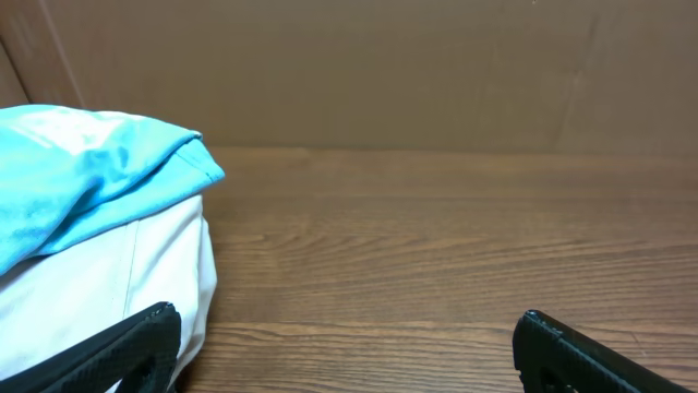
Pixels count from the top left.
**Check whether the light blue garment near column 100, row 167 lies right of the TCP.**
Nope.

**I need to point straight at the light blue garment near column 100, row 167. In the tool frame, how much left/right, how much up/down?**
Left: 18.8 cm; down: 2.4 cm.

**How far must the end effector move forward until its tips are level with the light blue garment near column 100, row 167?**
17.6 cm.

